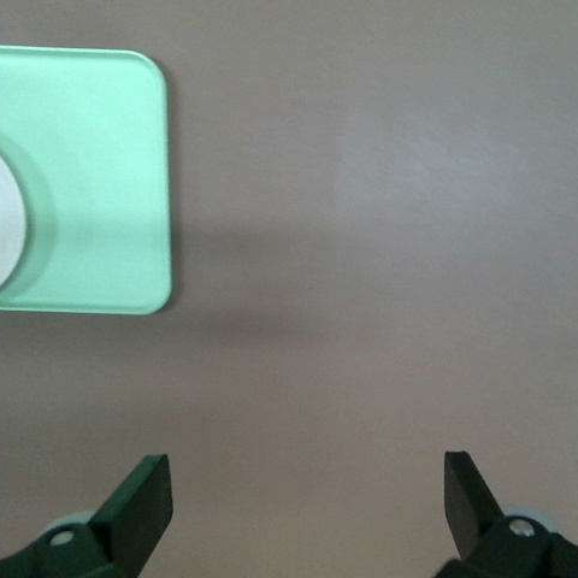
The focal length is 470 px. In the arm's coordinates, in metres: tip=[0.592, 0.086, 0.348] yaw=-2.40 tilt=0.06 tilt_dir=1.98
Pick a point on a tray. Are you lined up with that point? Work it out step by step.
Tray: pixel (95, 181)
Going straight down, the gripper lands at: (332, 289)
Offset right in the picture ≈ -0.246 m
Offset up in the picture ≈ 0.118 m
Picture right, in the arm's axes = (cos(yaw), sin(yaw)) = (cos(-2.40), sin(-2.40)) = (-0.737, -0.675)
Picture up, in the arm's axes = (-sin(yaw), cos(yaw)) = (0.675, -0.737)
Move = offset right * picture right + offset up * picture up = -0.246 * (-0.737, -0.675) + 0.118 * (0.675, -0.737) = (0.261, 0.079) m
New position = tip + move = (0.592, 0.086) + (0.261, 0.079) = (0.853, 0.165) m
Distance to move = sqrt(0.261^2 + 0.079^2) = 0.273 m
Lined up (within 0.02 m)? 0.273 >= 0.02, so no
